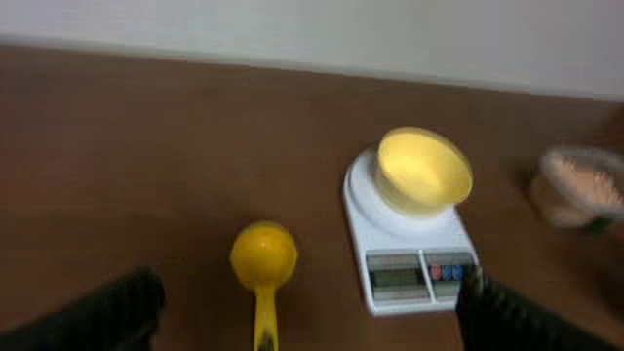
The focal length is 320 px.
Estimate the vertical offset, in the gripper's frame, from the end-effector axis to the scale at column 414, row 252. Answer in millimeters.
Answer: Move 180 mm down.
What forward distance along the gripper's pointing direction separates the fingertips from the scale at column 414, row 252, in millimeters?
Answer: 234 mm more.
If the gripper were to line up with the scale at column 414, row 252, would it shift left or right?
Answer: Right!
